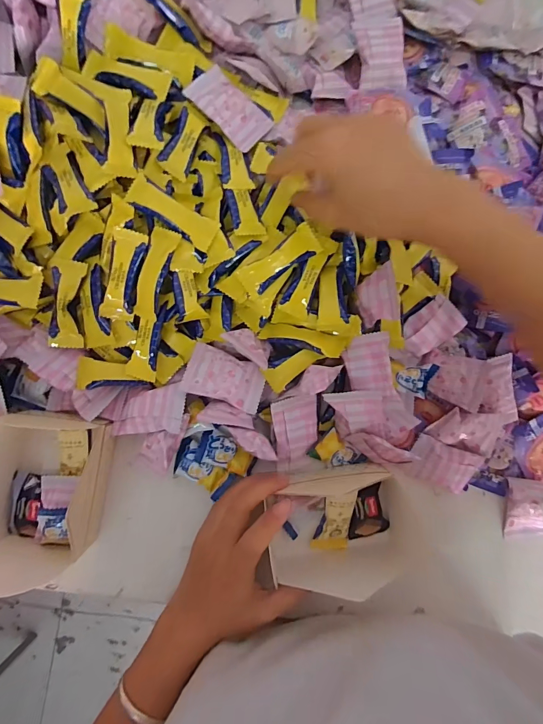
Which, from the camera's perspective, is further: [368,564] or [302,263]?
[368,564]

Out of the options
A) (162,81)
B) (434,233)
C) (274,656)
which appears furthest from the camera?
(162,81)

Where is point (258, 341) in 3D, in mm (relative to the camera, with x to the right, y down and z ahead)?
(-11, -17, 311)

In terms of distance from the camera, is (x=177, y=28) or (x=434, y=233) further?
(x=177, y=28)

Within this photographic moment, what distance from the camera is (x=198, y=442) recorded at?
0.331m

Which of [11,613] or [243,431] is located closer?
[243,431]

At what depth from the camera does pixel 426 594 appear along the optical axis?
0.350m

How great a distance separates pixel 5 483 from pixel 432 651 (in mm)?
331

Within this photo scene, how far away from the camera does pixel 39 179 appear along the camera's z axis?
0.946ft

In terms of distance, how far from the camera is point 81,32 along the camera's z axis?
0.279 m

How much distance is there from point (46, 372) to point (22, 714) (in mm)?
1486

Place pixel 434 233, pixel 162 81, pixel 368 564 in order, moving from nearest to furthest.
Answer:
1. pixel 434 233
2. pixel 162 81
3. pixel 368 564

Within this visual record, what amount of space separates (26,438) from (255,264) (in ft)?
0.789

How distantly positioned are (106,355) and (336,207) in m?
0.214

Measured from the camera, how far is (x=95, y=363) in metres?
0.306

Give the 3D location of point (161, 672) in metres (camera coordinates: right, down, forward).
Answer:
(-0.085, 0.240, 0.294)

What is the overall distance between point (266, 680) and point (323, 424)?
182 mm

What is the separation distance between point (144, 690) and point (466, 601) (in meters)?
0.289

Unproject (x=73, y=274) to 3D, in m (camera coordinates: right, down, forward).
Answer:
(-0.153, -0.067, 0.294)

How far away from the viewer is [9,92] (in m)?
0.288

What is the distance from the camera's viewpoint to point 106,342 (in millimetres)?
307

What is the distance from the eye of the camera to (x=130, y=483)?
0.334m

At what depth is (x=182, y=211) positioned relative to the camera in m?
0.283
